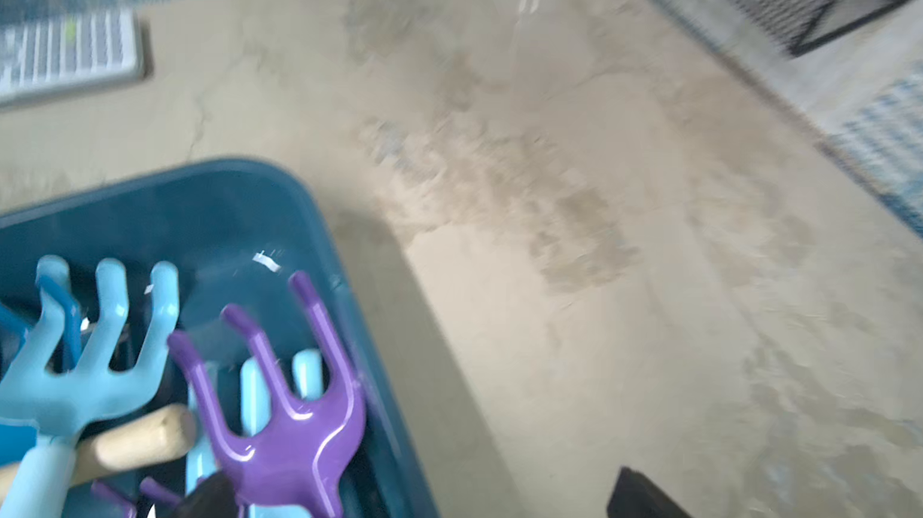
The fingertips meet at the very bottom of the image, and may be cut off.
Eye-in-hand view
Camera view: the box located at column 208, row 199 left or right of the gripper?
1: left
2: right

1

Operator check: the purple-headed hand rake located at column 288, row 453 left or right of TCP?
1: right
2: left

2

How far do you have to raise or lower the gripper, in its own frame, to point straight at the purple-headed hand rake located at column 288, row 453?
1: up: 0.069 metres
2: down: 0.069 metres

2

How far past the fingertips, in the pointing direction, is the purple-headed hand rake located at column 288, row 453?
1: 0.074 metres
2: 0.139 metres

1

